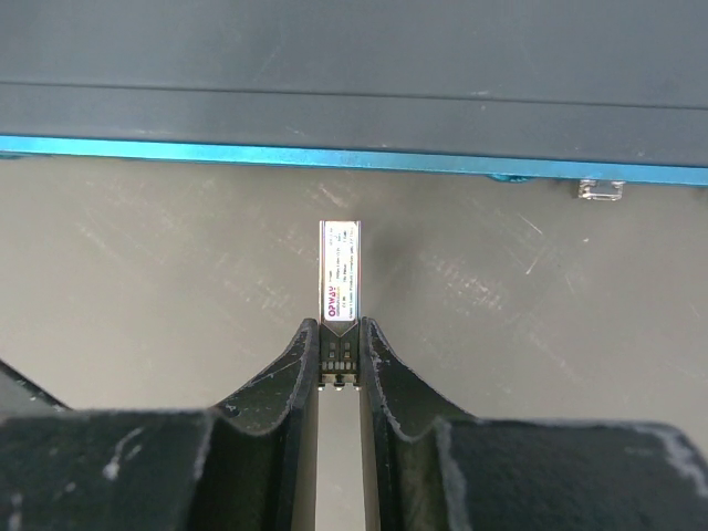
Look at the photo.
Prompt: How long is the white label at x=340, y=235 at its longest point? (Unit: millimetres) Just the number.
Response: 32

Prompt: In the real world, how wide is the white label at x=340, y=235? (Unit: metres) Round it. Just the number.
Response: 0.01

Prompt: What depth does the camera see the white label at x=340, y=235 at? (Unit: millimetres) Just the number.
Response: 143

